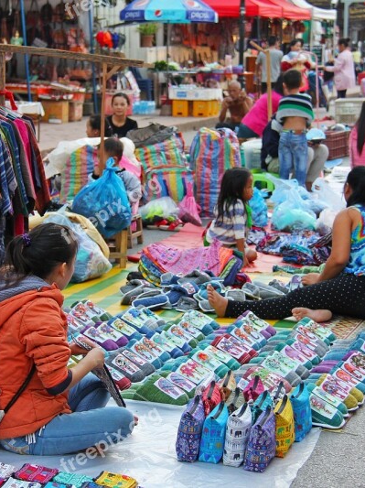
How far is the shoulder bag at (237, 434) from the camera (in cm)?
402.0
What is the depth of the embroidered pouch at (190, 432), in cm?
407.8
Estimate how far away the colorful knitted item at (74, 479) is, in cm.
371.3
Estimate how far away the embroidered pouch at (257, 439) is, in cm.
399.0
